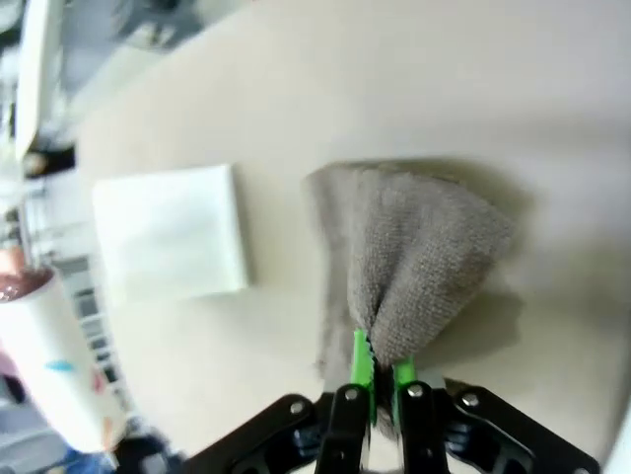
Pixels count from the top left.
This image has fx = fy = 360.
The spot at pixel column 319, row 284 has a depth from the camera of 25 cm.
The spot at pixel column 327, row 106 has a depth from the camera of 22 cm.
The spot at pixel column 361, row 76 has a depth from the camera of 20 cm.
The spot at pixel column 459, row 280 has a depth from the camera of 13 cm.
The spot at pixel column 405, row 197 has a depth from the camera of 14 cm.
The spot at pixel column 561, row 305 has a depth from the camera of 15 cm.
